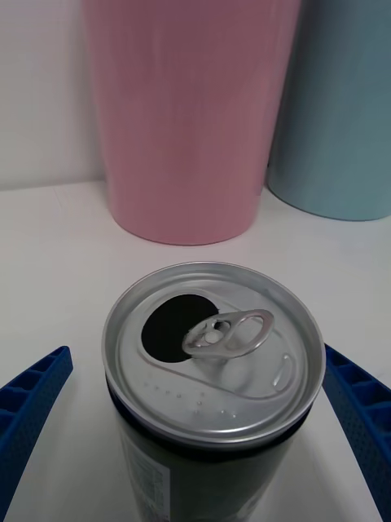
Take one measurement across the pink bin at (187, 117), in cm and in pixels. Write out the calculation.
Actual size ~ 13.9 cm
Edge pixels: (99, 122), (274, 122)
Apparent size = 274 - 99 = 175 px
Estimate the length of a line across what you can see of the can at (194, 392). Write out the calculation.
Actual size ~ 4.6 cm
Edge pixels: (109, 392), (318, 392)
Apparent size = 318 - 109 = 209 px
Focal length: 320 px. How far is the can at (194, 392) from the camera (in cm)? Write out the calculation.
Depth = focal length * actual size / apparent size = 320 * 4.6 / 209 = 7.0 cm
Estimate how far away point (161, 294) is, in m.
0.09
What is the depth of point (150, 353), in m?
0.08
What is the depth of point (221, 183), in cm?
24.9
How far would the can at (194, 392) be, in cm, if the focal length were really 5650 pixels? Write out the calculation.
Depth = focal length * actual size / apparent size = 5650 * 4.6 / 209 = 124.4 cm
